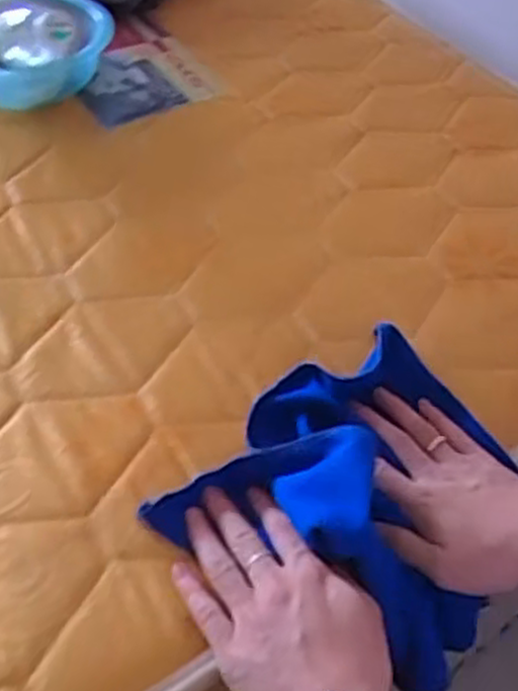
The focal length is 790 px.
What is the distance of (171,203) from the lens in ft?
2.621

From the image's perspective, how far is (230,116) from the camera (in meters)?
0.894

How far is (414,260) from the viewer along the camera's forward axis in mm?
741

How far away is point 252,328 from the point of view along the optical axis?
696 mm

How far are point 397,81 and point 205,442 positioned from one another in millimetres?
554

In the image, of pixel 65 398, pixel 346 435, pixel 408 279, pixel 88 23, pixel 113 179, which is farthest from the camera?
pixel 88 23

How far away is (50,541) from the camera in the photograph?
562mm

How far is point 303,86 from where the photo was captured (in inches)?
36.90

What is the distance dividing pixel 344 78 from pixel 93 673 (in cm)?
71.8

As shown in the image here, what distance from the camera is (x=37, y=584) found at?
0.549 metres

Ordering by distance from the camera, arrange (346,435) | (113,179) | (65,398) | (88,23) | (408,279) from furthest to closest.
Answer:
1. (88,23)
2. (113,179)
3. (408,279)
4. (65,398)
5. (346,435)

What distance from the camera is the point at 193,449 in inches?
24.31

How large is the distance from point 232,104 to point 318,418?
0.461 meters

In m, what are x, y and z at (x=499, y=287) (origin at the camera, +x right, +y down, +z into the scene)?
(0.224, -0.053, 0.722)

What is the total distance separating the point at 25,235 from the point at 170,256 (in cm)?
14.1

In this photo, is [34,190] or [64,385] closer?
[64,385]

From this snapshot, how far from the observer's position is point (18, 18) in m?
0.830

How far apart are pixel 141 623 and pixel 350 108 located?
618 mm

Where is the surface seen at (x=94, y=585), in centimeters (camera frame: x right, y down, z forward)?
(-10.7, 15.7, 55.3)

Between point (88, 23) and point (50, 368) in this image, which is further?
point (88, 23)

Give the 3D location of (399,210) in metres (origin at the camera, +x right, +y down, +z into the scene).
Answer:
(0.143, -0.137, 0.789)

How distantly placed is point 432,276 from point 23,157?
455mm

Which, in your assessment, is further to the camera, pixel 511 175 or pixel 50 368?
pixel 511 175
